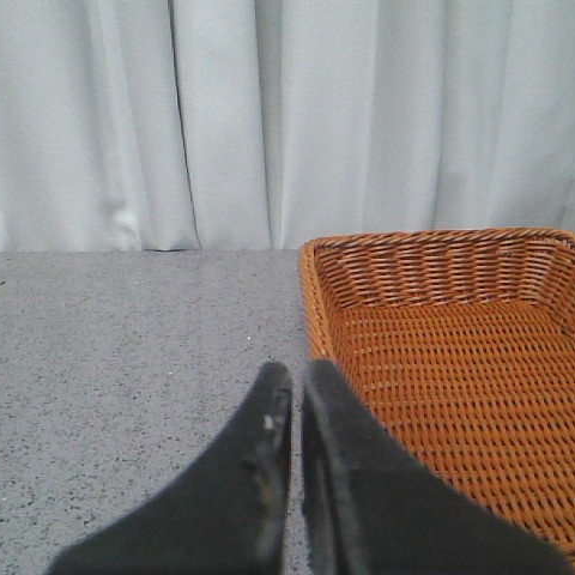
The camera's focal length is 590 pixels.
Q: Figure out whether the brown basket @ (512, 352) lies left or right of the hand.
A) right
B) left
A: A
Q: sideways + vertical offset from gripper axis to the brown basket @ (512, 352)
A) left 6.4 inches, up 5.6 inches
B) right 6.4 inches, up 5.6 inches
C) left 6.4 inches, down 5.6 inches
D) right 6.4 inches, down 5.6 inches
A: D
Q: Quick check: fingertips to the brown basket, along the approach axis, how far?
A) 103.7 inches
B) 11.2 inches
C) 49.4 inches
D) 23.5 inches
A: B
